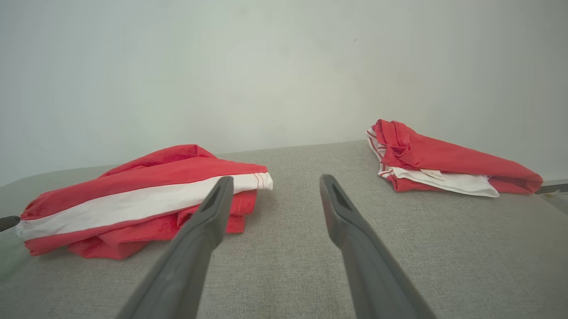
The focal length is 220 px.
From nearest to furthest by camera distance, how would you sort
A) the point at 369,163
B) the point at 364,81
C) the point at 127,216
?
the point at 127,216, the point at 369,163, the point at 364,81

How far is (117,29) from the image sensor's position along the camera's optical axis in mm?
487

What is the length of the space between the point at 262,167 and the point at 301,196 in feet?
0.219

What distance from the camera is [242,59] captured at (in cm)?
51.0

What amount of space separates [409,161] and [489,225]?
0.110m

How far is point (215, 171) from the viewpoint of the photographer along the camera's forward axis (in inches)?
9.94

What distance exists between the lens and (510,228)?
22.2 cm

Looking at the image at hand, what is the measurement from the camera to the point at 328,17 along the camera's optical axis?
1.517 ft

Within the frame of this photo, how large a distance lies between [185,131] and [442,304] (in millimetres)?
621

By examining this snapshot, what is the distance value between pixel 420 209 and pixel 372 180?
7.2cm

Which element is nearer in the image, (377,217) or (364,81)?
(377,217)

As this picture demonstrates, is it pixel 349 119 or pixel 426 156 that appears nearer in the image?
pixel 426 156

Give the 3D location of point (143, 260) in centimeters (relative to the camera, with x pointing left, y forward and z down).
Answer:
(13.6, 20.9, 9.9)

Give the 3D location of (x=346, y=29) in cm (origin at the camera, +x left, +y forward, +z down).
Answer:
(-14.3, 47.1, -28.8)

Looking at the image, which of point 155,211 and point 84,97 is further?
point 84,97

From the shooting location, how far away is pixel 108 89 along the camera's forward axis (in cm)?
55.3

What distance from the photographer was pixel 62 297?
181 millimetres

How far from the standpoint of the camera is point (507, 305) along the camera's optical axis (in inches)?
6.23

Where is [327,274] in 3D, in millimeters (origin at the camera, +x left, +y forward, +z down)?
(-40, 193, 102)

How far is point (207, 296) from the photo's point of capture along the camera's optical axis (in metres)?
0.180

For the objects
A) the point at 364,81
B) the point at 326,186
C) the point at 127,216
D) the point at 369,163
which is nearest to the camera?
the point at 326,186

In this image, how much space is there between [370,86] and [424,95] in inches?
5.51

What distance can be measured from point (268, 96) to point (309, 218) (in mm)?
382
